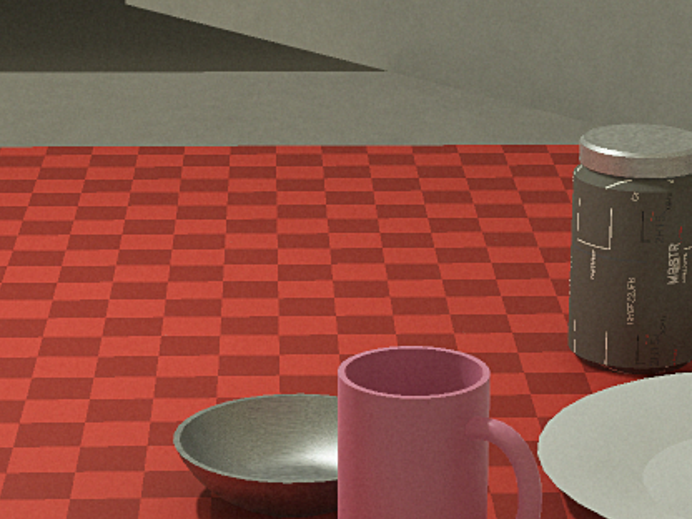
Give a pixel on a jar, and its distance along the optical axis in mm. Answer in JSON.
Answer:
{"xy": [637, 248], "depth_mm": 1283}

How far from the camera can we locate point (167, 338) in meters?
1.367

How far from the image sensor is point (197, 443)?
45.53 inches

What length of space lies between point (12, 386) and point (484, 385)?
355 millimetres

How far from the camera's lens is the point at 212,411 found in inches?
46.21

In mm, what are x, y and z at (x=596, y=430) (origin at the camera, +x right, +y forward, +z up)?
(125, 1195, -85)

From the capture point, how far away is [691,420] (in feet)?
4.010

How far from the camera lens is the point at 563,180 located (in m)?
1.690

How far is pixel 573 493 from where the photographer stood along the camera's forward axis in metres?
1.105

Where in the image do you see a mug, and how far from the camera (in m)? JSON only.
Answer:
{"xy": [423, 474], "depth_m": 1.020}

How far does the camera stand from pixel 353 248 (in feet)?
5.029

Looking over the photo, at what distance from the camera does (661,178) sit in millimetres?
1275

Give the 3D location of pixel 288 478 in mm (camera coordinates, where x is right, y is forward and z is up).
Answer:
(-28, 1160, -106)
